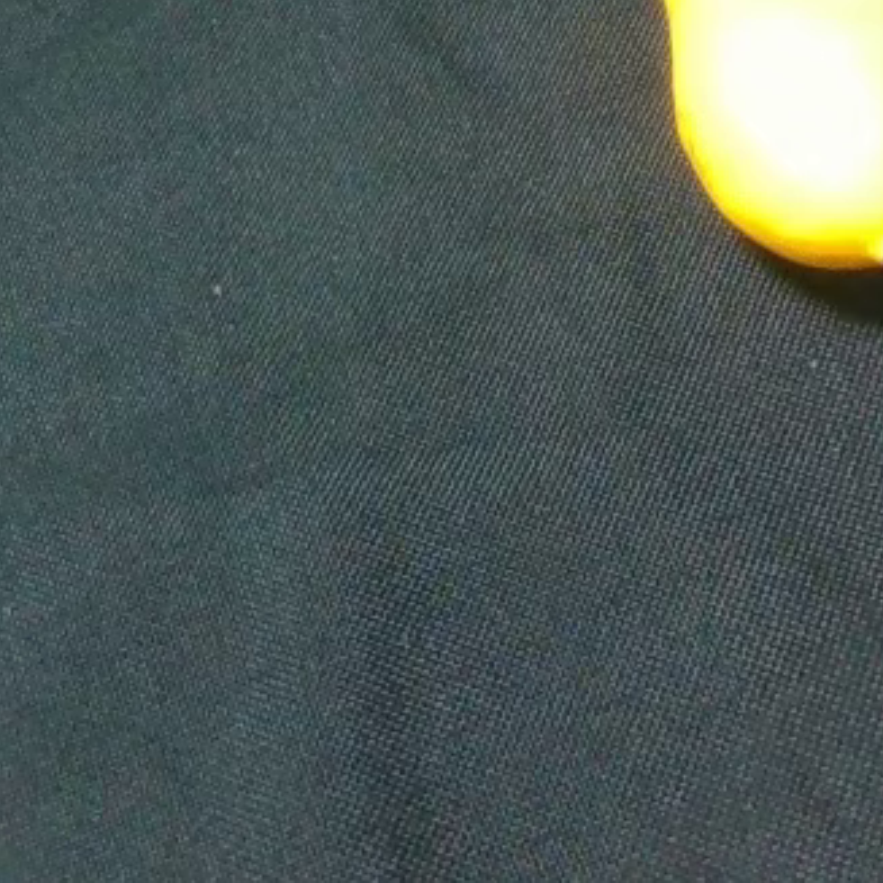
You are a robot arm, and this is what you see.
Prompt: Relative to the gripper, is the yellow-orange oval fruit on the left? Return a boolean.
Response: False

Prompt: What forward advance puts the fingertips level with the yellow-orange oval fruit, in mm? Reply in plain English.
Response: In the pointing direction, the distance still to close between the jaws and the yellow-orange oval fruit is 248 millimeters.

